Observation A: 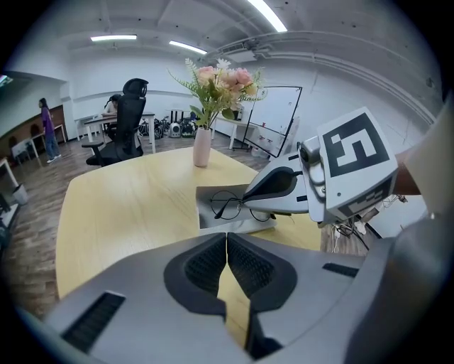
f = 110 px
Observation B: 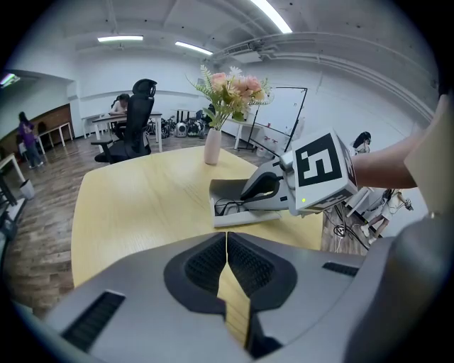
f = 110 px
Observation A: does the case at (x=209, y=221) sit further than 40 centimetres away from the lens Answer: No
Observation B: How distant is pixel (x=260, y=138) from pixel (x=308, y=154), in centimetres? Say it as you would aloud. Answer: Three hundred sixty-four centimetres
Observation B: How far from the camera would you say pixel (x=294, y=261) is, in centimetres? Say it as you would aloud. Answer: Five centimetres
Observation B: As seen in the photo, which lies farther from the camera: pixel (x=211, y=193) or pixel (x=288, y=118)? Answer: Pixel (x=288, y=118)
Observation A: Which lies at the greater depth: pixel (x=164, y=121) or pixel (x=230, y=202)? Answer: Pixel (x=164, y=121)
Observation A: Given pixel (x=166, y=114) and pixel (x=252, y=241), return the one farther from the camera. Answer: Pixel (x=166, y=114)
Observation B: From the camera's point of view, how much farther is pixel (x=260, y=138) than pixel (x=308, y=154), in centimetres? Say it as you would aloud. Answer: Three hundred twenty-two centimetres
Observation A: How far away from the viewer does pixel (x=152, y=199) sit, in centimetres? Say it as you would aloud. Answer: Twenty-two centimetres
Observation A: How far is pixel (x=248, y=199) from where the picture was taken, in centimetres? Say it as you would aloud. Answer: Eighteen centimetres
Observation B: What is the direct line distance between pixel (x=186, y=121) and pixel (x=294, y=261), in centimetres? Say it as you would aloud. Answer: Four hundred twenty-one centimetres
